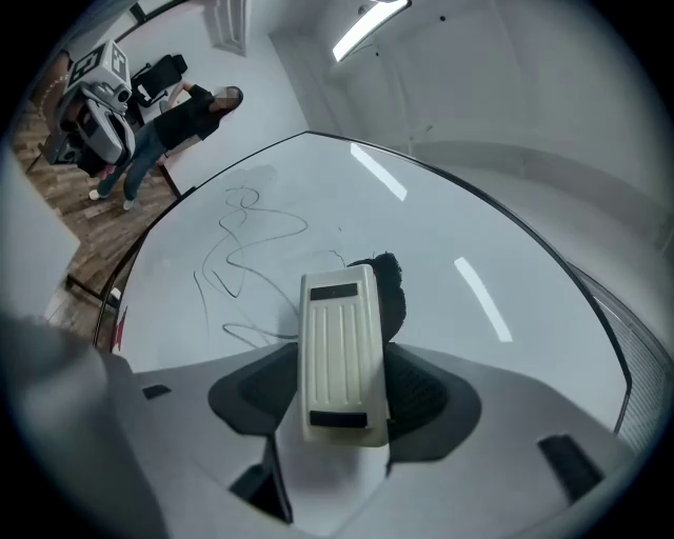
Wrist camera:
depth of pixel <395, 253>: 16 centimetres
range to pixel <241, 345>: 13 centimetres
camera range to pixel <244, 344>: 13 centimetres
